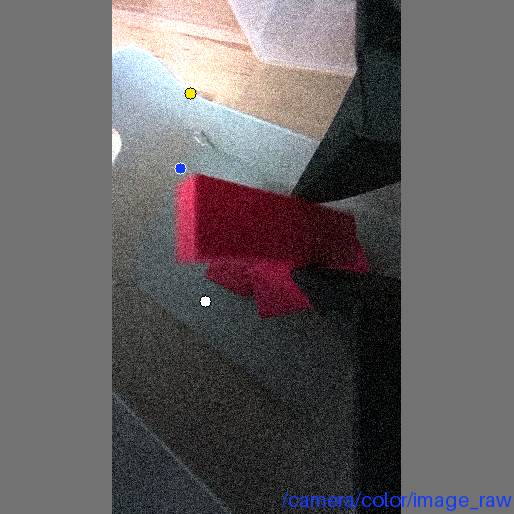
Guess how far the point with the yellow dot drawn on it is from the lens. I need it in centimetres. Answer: 14.1
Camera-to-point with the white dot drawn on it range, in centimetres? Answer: 17.9
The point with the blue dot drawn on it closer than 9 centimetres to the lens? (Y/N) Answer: N
